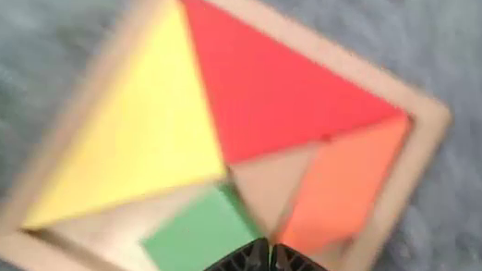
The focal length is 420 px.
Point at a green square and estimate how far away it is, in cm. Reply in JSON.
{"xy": [213, 225], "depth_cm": 14.7}
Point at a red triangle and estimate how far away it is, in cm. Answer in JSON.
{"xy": [275, 100], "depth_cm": 15.2}
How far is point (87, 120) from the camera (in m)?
0.148
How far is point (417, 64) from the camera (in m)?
0.165
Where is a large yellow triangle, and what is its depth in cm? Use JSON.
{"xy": [146, 141], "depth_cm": 14.8}
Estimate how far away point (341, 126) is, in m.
0.153
